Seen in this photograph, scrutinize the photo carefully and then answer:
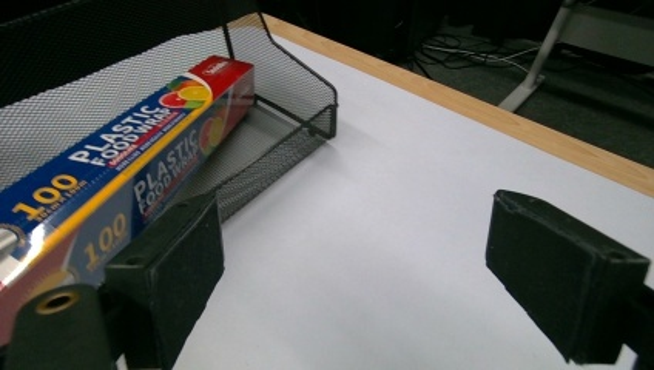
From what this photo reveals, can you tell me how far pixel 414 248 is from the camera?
0.306 m

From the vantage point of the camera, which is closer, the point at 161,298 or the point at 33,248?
the point at 161,298

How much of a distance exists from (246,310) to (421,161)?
0.241m

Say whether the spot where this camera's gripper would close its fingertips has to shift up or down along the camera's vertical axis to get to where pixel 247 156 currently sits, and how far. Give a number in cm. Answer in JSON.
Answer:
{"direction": "up", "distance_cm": 3.8}

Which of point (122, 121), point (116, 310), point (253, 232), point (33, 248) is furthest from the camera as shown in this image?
point (253, 232)

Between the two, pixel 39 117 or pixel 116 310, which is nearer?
pixel 116 310

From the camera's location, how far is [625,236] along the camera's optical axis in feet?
1.028

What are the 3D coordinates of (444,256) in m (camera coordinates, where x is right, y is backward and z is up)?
(0.107, -0.301, -0.065)

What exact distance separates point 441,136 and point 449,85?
1.387 m

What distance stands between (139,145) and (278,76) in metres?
0.184

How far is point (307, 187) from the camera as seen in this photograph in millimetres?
353

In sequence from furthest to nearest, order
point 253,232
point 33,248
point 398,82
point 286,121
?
point 398,82, point 286,121, point 253,232, point 33,248

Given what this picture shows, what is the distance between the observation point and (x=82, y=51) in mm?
305

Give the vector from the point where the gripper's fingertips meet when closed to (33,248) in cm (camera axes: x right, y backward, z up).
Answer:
(-15.6, -5.5, -2.6)

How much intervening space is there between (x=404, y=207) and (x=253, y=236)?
0.150 metres

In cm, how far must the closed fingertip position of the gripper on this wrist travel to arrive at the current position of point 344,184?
24.4

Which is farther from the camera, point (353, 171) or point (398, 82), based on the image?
point (398, 82)

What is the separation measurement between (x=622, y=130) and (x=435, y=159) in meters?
1.581

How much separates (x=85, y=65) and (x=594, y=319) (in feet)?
1.323

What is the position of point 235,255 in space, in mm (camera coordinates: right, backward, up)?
(-82, -300, -63)

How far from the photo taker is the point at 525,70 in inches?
67.26

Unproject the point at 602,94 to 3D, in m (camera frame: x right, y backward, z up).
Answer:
(1.332, -1.606, 0.434)

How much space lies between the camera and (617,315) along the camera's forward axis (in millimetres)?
65

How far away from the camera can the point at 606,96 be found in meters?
1.595

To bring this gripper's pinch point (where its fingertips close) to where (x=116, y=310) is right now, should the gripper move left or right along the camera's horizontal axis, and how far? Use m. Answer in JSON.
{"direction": "left", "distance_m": 0.048}

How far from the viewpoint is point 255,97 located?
0.420 m

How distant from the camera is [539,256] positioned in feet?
0.257
